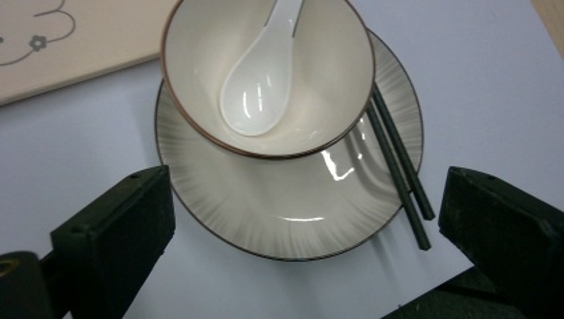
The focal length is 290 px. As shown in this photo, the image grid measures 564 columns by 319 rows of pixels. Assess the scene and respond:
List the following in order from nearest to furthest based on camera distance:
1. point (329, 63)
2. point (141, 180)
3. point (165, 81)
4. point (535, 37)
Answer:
point (141, 180)
point (165, 81)
point (329, 63)
point (535, 37)

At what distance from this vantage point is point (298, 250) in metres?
0.183

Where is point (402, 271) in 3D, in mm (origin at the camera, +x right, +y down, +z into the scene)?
(90, 84, 214)

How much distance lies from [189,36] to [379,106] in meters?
0.138

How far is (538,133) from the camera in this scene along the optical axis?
10.03 inches

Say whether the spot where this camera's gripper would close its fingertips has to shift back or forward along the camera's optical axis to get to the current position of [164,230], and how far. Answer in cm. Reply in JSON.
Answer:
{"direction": "back", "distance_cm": 2.8}

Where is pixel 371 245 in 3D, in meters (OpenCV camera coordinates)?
(0.067, 0.064, 0.214)

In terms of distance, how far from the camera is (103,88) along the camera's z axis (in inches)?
8.14

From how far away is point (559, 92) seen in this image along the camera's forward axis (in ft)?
0.878

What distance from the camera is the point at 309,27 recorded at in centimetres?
18.7

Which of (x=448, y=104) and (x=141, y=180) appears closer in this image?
(x=141, y=180)

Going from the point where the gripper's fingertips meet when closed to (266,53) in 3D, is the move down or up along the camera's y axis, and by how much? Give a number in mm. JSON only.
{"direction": "up", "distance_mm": 73}

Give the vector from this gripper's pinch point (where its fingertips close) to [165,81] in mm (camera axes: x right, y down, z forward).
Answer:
(-66, -45, 30)

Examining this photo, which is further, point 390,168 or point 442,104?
point 442,104

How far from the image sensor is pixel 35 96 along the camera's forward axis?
19.9cm

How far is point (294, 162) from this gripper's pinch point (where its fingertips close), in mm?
96

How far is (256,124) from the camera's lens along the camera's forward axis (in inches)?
7.62

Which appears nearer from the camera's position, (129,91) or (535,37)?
(129,91)

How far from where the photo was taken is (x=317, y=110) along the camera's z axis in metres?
0.203

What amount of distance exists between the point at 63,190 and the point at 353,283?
208mm

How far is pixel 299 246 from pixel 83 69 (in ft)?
0.640

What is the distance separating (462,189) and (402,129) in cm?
13.6

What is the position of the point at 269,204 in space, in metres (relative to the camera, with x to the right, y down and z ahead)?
(-0.008, 0.031, 0.198)

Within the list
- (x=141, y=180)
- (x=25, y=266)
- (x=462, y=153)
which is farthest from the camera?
(x=462, y=153)

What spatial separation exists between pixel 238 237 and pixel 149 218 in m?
0.104

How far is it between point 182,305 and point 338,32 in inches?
7.87

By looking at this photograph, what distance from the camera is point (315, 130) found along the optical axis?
19.8 cm
